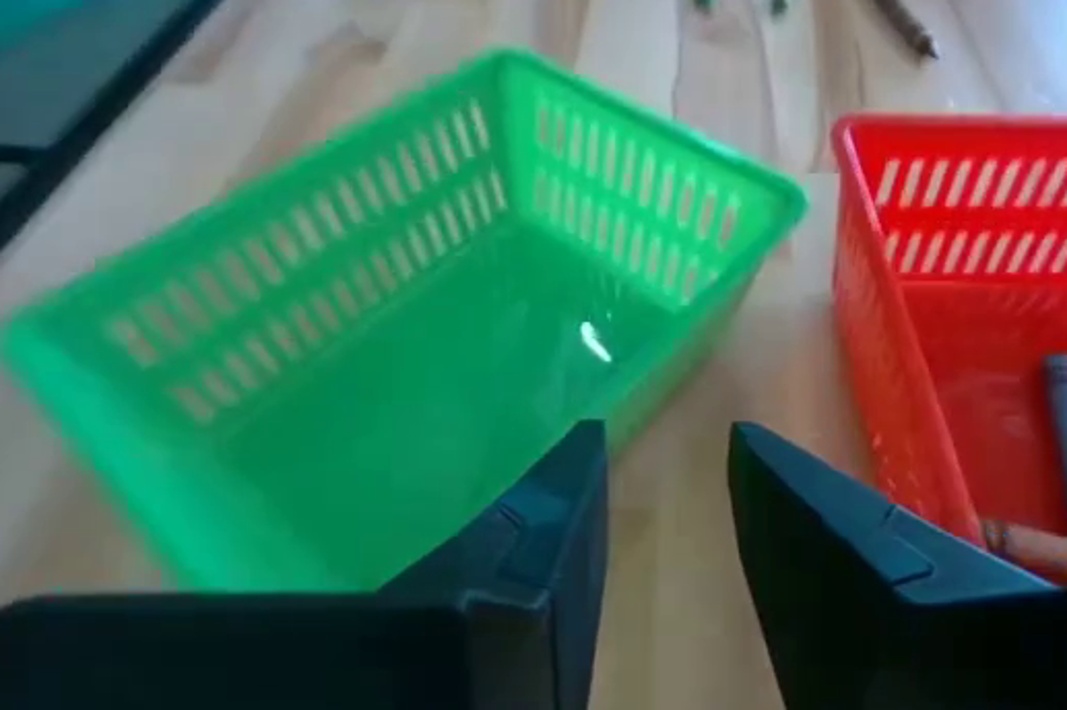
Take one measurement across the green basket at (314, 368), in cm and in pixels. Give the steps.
True size ≈ 15.3 cm
Edge pixels: (119, 496), (710, 142)
Size in the image = √((710 − 119)² + (496 − 142)²) = 689 px
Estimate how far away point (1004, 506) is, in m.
0.18
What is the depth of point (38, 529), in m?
0.17
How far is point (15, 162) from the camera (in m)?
0.27
